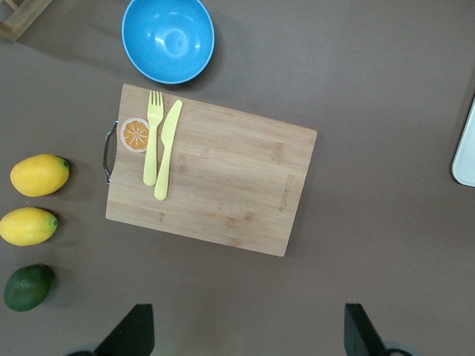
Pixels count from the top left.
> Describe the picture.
A wooden cutting board with a yellow fork and knife on it sits on a gray surface, near a blue bowl, two lemons and a dark green fruit.
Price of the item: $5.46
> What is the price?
The price is $5.46.
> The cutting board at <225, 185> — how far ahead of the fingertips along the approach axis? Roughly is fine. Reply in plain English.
41cm along the approach axis.
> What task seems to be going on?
Arranging kitchen items on a table
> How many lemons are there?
There are two lemons.
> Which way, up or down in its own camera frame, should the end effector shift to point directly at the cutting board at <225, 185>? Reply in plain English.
Camera frame says up.
